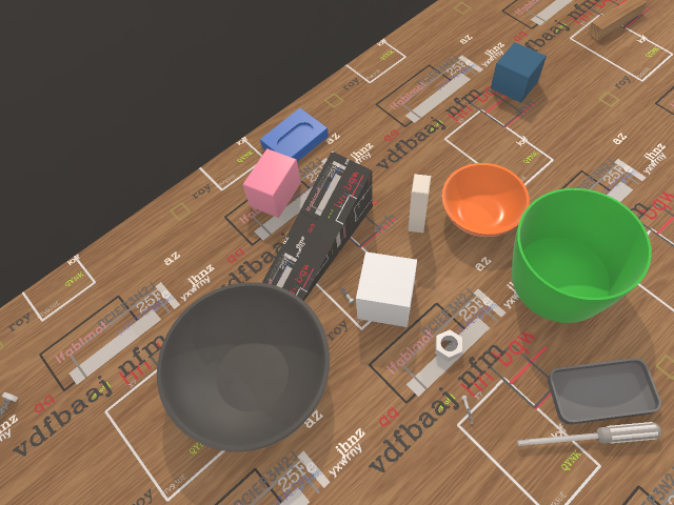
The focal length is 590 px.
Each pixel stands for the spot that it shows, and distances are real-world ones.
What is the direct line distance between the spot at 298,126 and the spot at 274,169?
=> About 0.100 m
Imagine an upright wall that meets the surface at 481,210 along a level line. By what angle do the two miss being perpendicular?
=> About 0°
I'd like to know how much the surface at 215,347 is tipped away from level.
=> About 28°
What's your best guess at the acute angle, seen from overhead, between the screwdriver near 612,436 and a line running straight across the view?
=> About 4°
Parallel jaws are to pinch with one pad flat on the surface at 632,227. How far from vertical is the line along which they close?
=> About 86°
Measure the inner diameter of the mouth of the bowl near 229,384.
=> About 0.158 m
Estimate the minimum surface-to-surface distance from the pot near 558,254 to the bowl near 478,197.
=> About 0.011 m
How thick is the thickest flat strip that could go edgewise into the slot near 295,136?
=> About 0.025 m
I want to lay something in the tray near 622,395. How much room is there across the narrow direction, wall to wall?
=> About 0.049 m
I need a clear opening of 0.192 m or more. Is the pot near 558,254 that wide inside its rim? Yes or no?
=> No
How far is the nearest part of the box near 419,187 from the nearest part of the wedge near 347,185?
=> About 0.045 m
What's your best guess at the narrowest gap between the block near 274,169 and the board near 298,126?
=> About 0.012 m
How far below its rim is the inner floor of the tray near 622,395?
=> About 0.008 m
